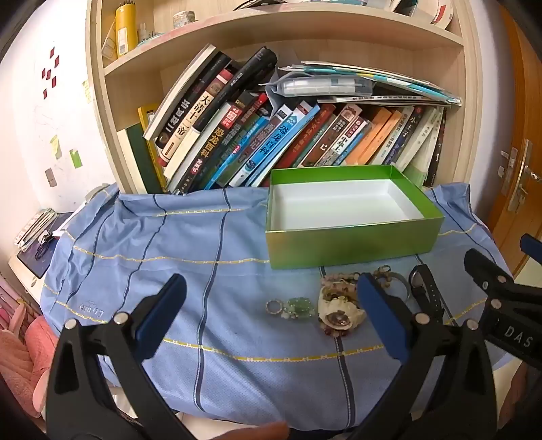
With the black watch at pixel (428, 293) set to zero depth, the wooden bookshelf at pixel (112, 135) sits at 15.8 cm.
The direct distance between the black watch at pixel (428, 293) and the wooden bookshelf at pixel (112, 135) works out to 64.2 cm.
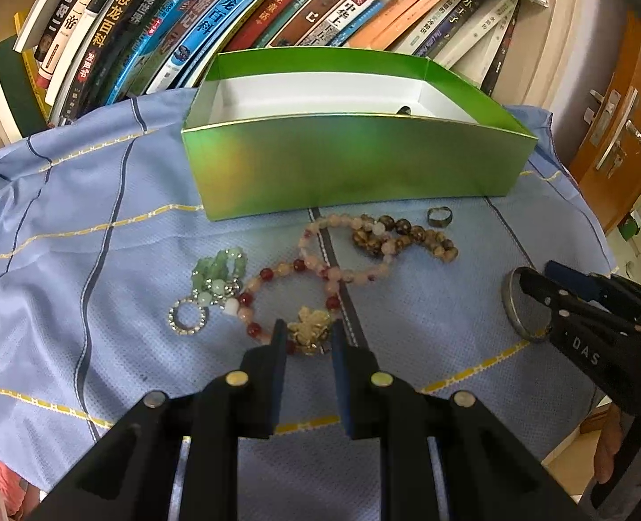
With point (269, 410) set to zero depth, point (404, 89) sits at 24.2 cm.
The direct distance between point (325, 244) and point (238, 184) works out to 6.6 cm.
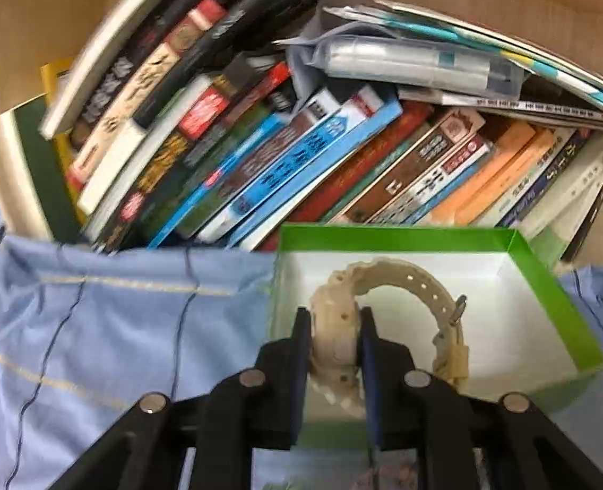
The direct distance between the cream watch at pixel (386, 316) and the cloth at pixel (67, 321) works out to 34.9 cm.
